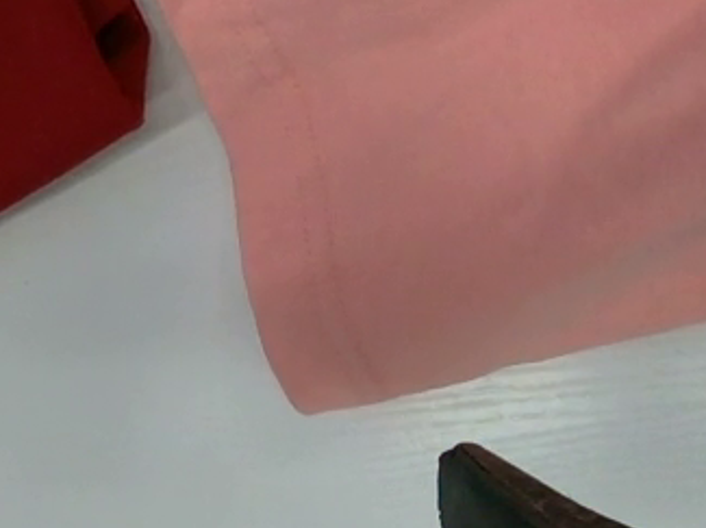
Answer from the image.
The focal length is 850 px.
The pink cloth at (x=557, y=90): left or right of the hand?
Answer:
Right, that's it.
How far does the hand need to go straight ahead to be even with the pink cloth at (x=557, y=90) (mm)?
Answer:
About 84 mm, forward only.
